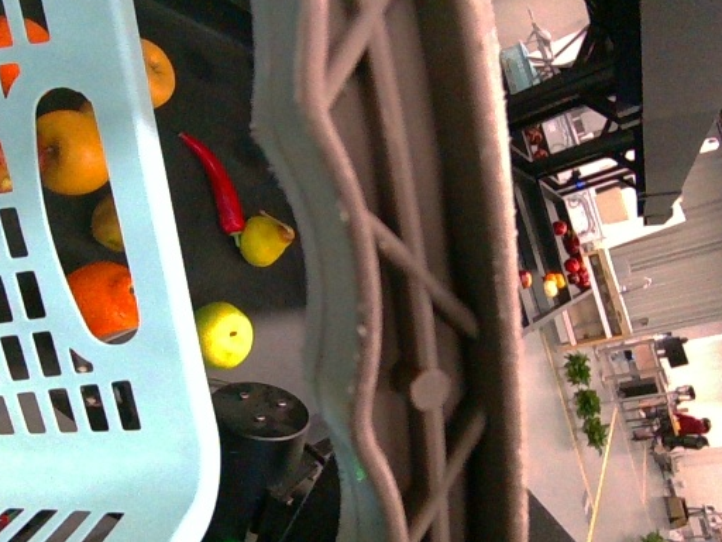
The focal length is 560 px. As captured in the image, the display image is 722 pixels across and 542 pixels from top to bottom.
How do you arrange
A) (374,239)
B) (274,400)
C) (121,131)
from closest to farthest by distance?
1. (374,239)
2. (121,131)
3. (274,400)

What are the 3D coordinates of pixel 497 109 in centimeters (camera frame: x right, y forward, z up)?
(1.5, 6.5, 1.8)

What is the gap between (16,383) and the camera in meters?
0.23

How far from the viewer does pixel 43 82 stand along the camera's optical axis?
0.658 ft

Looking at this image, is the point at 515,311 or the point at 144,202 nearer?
the point at 515,311

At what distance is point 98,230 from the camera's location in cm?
53.8

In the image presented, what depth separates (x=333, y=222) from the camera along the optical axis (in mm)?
64

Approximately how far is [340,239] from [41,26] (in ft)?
0.69

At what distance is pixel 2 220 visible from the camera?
0.712 ft

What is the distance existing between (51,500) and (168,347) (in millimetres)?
82

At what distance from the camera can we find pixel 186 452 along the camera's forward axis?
0.730 feet

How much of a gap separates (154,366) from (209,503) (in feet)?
0.19

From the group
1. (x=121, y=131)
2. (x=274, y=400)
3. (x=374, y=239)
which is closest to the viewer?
(x=374, y=239)

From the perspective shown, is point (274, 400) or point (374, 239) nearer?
point (374, 239)

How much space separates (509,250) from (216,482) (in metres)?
0.19

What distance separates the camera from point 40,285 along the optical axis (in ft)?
0.74

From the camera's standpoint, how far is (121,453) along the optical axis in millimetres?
224

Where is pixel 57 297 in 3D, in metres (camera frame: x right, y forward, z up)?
(-0.126, 0.229, -0.011)

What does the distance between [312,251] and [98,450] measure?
0.20 meters

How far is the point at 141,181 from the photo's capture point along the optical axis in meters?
0.22

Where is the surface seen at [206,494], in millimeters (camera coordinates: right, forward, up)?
(-61, 217, -89)

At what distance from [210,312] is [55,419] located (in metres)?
0.40
